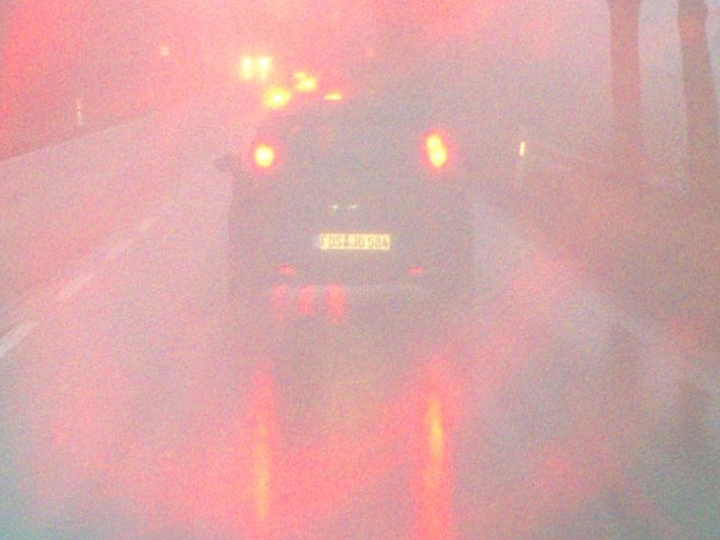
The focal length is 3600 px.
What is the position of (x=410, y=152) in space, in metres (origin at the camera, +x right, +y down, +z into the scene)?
(0.33, -0.74, 23.08)

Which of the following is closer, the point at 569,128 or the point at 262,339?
the point at 262,339

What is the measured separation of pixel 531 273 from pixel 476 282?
363 mm

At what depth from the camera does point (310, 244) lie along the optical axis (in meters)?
23.1

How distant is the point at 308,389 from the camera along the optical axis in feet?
75.4

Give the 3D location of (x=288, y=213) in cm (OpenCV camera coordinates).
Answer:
(-45, -36, 2297)

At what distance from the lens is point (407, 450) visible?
23.0 meters

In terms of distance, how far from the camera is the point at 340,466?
22.9 meters

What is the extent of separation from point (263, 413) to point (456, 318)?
139cm

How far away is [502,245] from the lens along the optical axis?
22949 millimetres

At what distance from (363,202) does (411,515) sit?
2020mm

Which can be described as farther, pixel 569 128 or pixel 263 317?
pixel 569 128

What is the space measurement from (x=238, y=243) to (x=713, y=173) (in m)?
21.2

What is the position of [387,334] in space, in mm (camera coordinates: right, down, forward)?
(173, 410, 23052)

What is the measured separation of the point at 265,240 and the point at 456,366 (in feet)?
4.79

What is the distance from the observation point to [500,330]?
75.4 feet

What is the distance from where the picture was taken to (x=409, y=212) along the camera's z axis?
75.4 ft

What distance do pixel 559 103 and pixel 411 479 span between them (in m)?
28.5

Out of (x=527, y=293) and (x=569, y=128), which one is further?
(x=569, y=128)

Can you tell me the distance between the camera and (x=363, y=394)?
2302 cm

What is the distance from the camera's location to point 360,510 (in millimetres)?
23074
